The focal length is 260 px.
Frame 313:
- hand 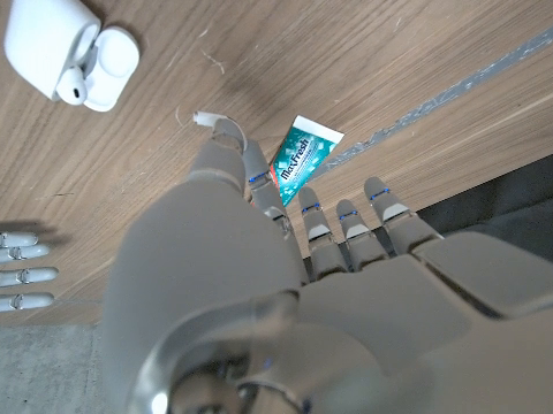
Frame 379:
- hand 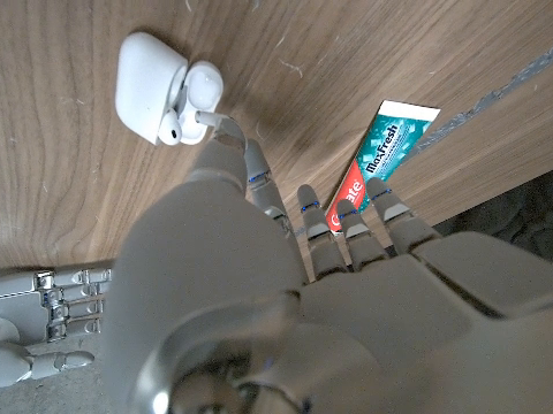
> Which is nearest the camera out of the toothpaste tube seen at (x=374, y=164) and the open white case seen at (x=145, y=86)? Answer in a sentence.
Of the toothpaste tube seen at (x=374, y=164) and the open white case seen at (x=145, y=86), the shallower in depth is the open white case.
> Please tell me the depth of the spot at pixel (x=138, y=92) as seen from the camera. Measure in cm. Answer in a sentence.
The photo places the spot at pixel (x=138, y=92) at a depth of 15 cm.
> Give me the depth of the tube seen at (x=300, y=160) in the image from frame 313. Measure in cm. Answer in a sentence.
The tube seen at (x=300, y=160) in the image from frame 313 lies at roughly 27 cm from the camera.
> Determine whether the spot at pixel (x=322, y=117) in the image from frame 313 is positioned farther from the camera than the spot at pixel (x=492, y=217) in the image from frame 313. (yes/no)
No.
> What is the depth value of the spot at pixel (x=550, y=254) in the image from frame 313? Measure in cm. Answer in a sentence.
The spot at pixel (x=550, y=254) in the image from frame 313 lies at roughly 36 cm from the camera.
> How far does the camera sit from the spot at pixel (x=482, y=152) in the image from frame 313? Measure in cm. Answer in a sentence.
The spot at pixel (x=482, y=152) in the image from frame 313 appears at a camera distance of 35 cm.
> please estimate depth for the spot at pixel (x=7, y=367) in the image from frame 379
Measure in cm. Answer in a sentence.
As far as I can tell, the spot at pixel (x=7, y=367) in the image from frame 379 is 29 cm from the camera.
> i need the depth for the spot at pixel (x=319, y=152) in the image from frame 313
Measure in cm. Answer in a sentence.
The spot at pixel (x=319, y=152) in the image from frame 313 is at a depth of 27 cm.
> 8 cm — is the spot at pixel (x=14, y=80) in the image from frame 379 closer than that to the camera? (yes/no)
No.
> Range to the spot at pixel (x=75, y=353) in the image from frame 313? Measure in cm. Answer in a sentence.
The spot at pixel (x=75, y=353) in the image from frame 313 has a depth from the camera of 69 cm.
